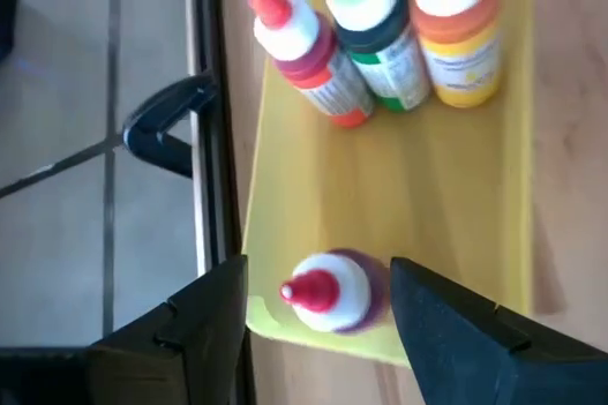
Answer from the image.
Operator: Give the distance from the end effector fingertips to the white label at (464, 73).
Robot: 13.1 cm.
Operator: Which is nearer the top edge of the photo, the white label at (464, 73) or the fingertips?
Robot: The white label at (464, 73).
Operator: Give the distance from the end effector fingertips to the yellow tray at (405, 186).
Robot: 13.1 cm.
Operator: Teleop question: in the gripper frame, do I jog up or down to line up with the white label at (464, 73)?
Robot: Up.
